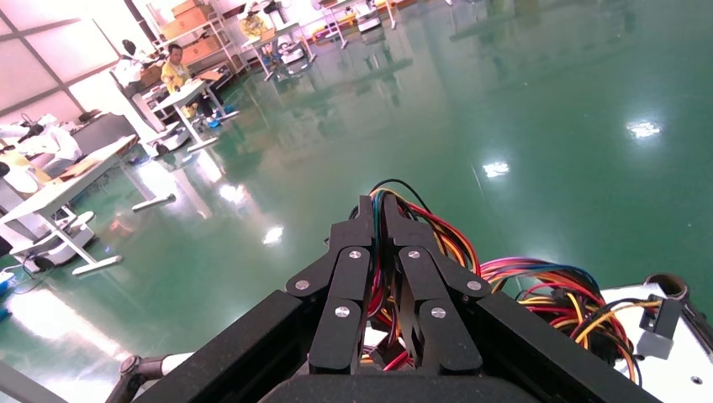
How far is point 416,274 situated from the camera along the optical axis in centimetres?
11.1

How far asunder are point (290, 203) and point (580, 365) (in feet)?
9.100

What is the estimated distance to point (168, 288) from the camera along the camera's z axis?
253.1 centimetres

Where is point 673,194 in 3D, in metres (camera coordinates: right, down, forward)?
(1.378, -0.049, 1.576)

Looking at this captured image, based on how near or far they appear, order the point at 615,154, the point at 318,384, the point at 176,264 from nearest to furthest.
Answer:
the point at 318,384 → the point at 615,154 → the point at 176,264

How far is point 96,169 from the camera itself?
10.074 ft

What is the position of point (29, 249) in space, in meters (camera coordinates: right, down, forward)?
(-3.057, 0.414, 3.389)

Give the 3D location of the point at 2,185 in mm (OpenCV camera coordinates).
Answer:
(-3183, -176, 3259)

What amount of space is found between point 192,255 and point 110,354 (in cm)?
79.7

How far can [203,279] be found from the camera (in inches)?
96.78

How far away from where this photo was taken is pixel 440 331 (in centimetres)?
8.8

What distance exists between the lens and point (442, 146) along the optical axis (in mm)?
2594

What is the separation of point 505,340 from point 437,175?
7.653ft

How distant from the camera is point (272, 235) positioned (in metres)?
2.564

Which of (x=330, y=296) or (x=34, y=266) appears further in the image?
(x=34, y=266)

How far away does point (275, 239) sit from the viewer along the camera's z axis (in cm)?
251.9

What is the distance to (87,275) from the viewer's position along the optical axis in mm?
3097

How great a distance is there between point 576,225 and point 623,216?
0.615 feet

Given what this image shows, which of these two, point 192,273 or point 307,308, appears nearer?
point 307,308

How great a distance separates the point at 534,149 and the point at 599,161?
363mm

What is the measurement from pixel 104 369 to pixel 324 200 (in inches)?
66.56

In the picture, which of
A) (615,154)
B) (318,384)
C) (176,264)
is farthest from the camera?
(176,264)

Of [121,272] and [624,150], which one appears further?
[121,272]
